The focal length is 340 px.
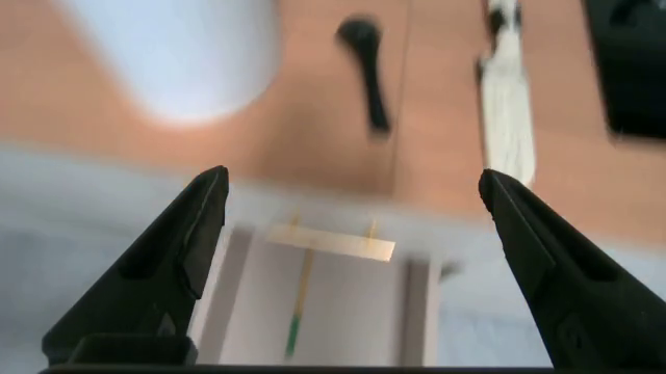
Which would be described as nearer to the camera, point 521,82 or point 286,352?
point 521,82

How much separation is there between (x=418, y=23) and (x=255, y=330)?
566 mm

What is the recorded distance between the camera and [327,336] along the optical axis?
0.630 m

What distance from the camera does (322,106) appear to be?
31.7 centimetres

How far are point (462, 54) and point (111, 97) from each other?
34.4 centimetres

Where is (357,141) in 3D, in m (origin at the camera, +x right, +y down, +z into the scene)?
(0.023, -0.039, 0.303)

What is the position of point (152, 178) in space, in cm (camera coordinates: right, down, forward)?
(-15.5, -0.7, 29.4)

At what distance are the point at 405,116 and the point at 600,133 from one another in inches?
7.46

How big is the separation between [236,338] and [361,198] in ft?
1.571

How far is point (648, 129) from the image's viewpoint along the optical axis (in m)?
0.329

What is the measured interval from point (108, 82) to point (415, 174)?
0.294m

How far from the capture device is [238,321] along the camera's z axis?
24.91 inches

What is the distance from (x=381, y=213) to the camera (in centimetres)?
29.4

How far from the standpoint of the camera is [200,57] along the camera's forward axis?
240 millimetres

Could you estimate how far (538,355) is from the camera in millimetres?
938

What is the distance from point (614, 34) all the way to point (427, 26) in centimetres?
20.9

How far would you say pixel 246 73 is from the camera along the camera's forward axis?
28.6 centimetres

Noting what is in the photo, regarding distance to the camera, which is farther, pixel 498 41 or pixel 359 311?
pixel 359 311

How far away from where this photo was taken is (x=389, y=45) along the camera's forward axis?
0.358 metres

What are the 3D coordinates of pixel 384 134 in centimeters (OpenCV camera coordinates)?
(4.7, -4.7, 30.7)

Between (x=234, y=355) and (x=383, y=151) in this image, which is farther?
(x=234, y=355)
